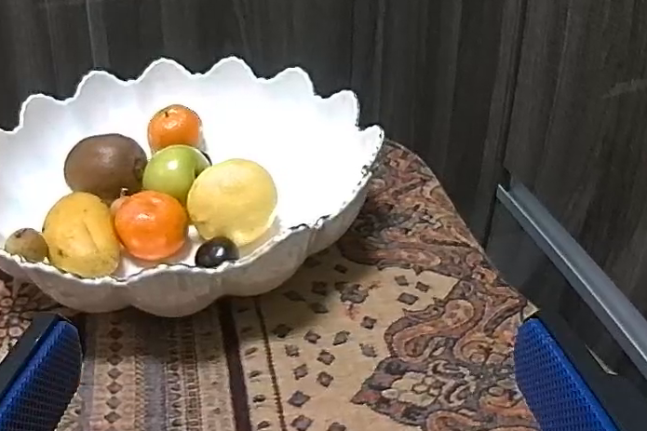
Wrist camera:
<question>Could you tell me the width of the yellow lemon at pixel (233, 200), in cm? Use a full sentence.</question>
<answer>The yellow lemon at pixel (233, 200) is approximately 5.4 cm in width.</answer>
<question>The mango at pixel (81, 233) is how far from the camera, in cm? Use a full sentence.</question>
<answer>Seen from the camera, the mango at pixel (81, 233) lies at a depth of 32.5 cm.</answer>
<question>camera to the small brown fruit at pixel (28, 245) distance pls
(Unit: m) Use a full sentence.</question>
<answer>The small brown fruit at pixel (28, 245) sits 0.306 m from the camera.</answer>
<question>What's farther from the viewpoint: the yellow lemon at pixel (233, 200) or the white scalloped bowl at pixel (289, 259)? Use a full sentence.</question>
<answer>From the camera's viewpoint, the farther of the yellow lemon at pixel (233, 200) and the white scalloped bowl at pixel (289, 259) is the yellow lemon.</answer>
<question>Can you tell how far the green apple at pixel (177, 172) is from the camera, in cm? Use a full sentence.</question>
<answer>The depth of the green apple at pixel (177, 172) is 37.6 cm.</answer>
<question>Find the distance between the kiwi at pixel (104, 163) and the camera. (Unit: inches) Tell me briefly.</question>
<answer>The kiwi at pixel (104, 163) sits 15.0 in from the camera.</answer>
